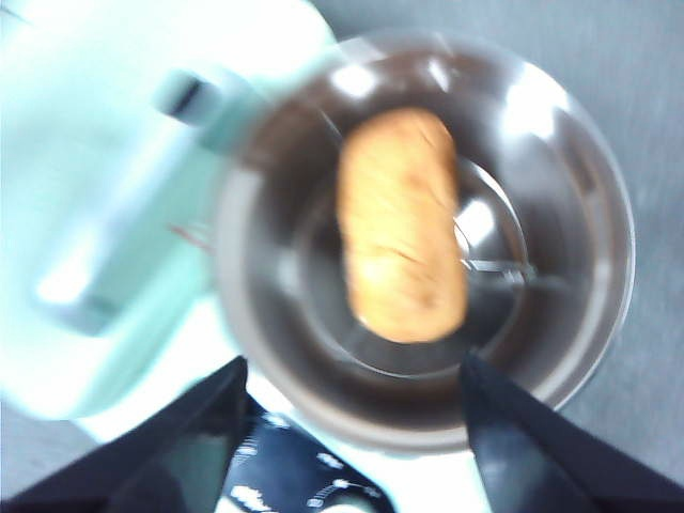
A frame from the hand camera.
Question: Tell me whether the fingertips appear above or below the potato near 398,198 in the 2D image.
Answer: The fingertips appear below the potato near 398,198 in the 2D image.

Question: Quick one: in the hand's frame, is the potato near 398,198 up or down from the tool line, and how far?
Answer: Go 26 millimetres up.

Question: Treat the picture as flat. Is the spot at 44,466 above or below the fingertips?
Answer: In the picture, the spot at 44,466 is below the fingertips.

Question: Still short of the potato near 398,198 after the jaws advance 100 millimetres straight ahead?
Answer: No.

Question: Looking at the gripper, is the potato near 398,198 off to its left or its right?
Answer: That's right.

